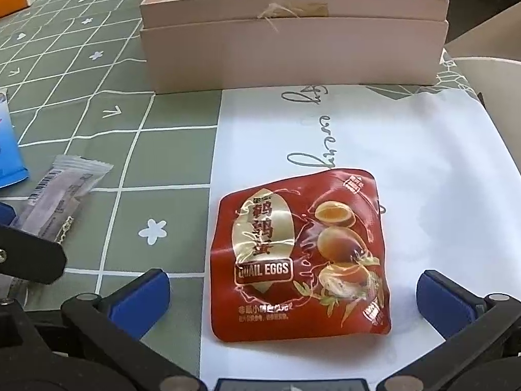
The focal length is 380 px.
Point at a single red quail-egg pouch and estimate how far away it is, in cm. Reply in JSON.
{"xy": [303, 253], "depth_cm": 14.6}
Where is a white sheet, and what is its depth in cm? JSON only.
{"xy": [415, 145], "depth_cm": 21.0}
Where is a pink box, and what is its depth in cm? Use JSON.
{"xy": [292, 48], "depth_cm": 23.1}
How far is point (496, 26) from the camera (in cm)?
44.7
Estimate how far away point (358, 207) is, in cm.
16.1
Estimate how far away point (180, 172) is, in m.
0.195
